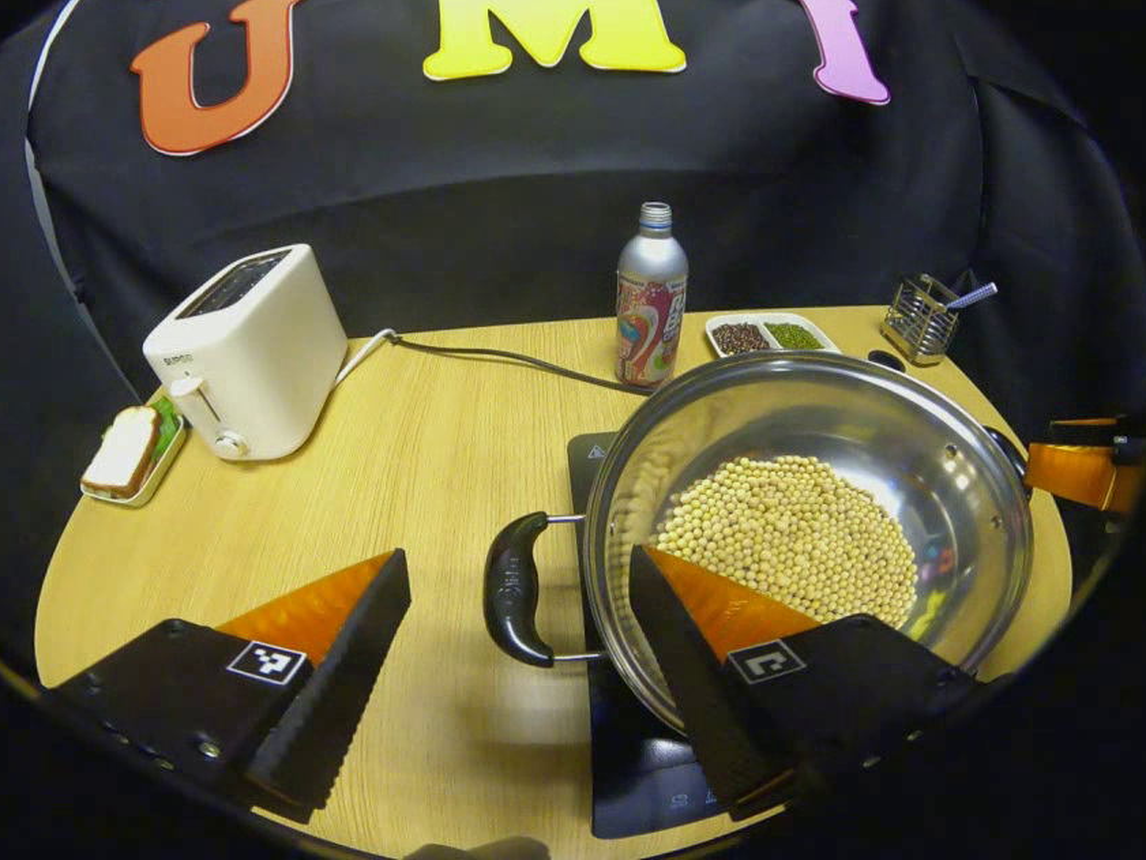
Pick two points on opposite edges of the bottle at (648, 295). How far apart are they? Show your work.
Actual size ≈ 6.0 cm
Opposite edges: (616, 295), (686, 295)
Apparent size = 686 - 616 = 70 px
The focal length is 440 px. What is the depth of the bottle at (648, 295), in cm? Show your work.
Depth = focal length × actual size / apparent size = 440 × 6.0 / 70 = 37.7 cm
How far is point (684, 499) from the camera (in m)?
0.234
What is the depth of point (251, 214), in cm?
48.1
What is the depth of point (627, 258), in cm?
34.8
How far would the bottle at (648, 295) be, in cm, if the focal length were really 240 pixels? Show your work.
Depth = focal length × actual size / apparent size = 240 × 6.0 / 70 = 20.6 cm
